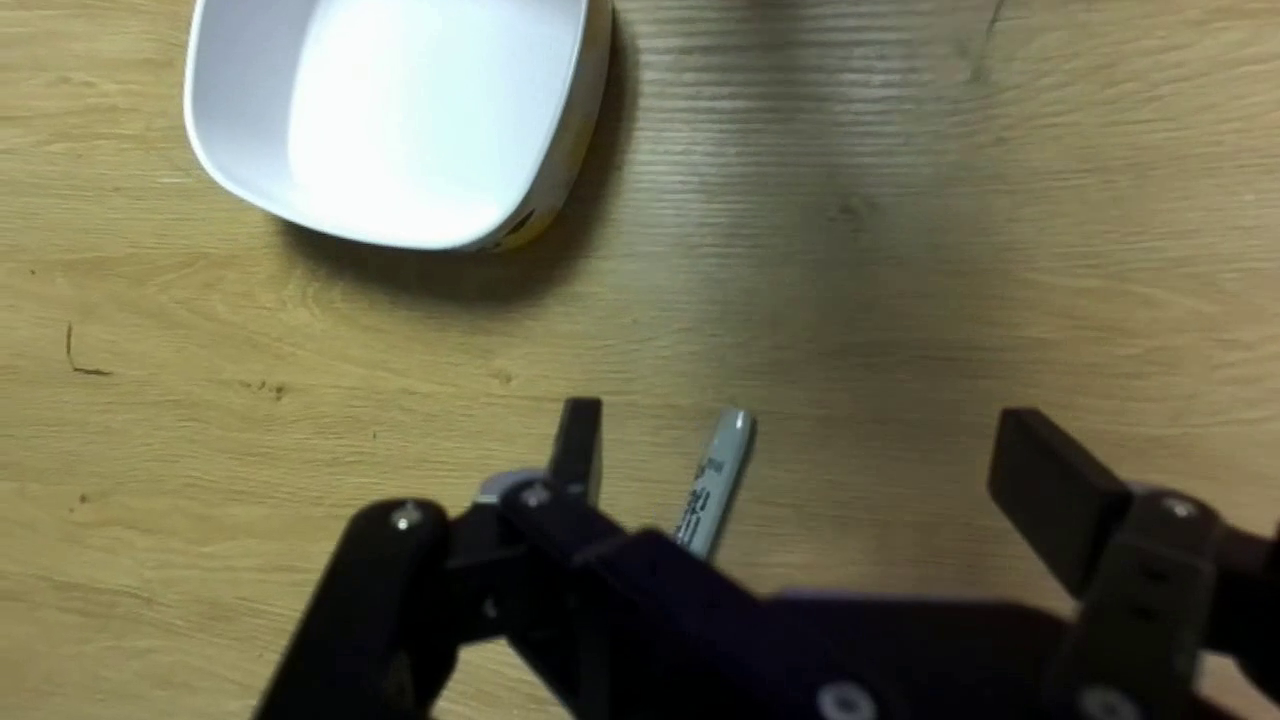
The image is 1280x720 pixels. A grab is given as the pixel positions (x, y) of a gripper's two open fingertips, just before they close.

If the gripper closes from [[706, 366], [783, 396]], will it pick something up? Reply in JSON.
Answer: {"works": false, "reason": "misses"}

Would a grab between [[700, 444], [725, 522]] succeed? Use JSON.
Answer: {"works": false, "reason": "finger_hits_object"}

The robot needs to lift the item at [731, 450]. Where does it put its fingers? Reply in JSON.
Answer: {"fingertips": [[675, 461], [756, 490]]}

